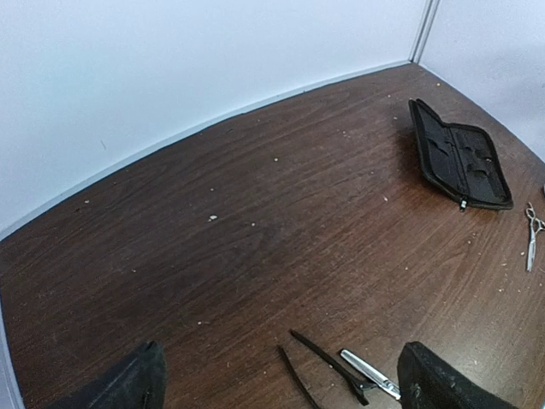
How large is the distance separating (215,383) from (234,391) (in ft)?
0.074

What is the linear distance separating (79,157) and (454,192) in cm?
60.1

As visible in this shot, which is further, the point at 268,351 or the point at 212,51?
the point at 212,51

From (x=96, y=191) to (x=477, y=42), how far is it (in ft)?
3.160

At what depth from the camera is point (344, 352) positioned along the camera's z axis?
0.922 ft

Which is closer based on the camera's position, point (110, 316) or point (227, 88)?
point (110, 316)

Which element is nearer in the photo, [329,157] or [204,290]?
[204,290]

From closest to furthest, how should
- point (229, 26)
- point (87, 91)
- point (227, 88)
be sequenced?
point (87, 91), point (229, 26), point (227, 88)

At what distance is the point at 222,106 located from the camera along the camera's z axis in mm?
504

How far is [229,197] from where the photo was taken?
0.403 metres

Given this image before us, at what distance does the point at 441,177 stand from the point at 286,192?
254mm

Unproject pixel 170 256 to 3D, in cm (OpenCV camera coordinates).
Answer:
(-12.9, 6.5, 34.5)

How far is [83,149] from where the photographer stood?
382 mm

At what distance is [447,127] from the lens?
52.1 cm

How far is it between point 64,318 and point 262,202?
0.315 meters

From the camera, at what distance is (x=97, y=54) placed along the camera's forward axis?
0.992ft

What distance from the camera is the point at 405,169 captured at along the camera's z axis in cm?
45.1

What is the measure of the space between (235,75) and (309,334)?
42.5 centimetres

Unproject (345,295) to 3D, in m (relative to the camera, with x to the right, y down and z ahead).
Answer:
(0.086, 0.108, 0.323)

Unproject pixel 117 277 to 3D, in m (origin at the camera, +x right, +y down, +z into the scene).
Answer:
(-0.198, 0.092, 0.323)

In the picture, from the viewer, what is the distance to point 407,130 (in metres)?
0.516

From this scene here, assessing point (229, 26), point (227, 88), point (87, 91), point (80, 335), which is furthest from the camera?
point (227, 88)

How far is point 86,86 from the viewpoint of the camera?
32.4 centimetres
